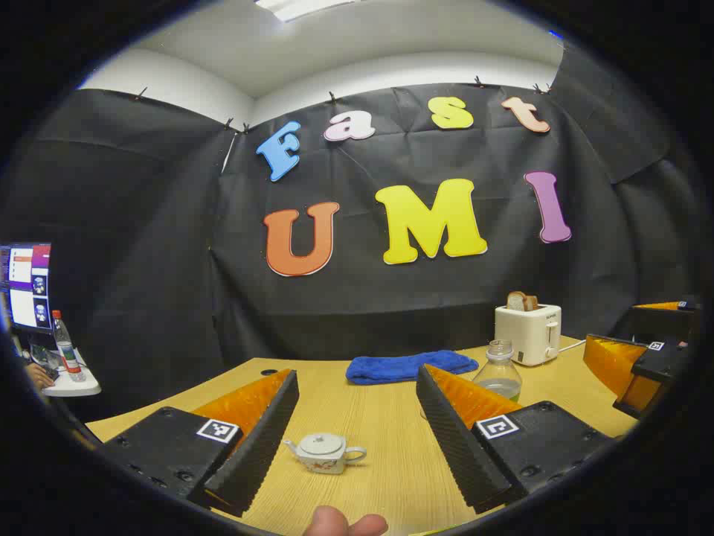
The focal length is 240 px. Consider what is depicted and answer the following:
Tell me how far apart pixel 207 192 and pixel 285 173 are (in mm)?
382

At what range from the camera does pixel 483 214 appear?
65.1 centimetres

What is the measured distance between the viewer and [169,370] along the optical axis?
57.5 cm

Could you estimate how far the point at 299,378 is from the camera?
568 millimetres

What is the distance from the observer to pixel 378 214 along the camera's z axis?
0.756 meters

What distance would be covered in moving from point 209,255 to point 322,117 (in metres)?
0.889

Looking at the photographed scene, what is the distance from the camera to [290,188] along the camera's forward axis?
89.2 cm

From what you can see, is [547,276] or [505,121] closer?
[547,276]

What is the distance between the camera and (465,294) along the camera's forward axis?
0.635 meters

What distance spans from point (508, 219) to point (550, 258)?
20.1 cm

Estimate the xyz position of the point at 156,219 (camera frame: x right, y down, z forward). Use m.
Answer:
(-0.775, -0.218, 0.659)

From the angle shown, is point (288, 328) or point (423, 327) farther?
point (288, 328)

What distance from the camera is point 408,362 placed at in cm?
57.1

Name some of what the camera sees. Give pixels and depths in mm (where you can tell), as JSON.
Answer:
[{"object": "white toaster", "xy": [528, 333], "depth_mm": 406}, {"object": "wooden table", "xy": [392, 476]}, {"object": "small white teapot", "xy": [325, 452]}, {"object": "blue towel", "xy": [410, 367], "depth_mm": 543}]

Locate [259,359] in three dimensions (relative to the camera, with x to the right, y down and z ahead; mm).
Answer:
(-360, 379, 762)

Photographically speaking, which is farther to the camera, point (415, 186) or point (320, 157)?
point (320, 157)

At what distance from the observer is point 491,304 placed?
610mm

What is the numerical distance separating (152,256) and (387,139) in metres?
1.031
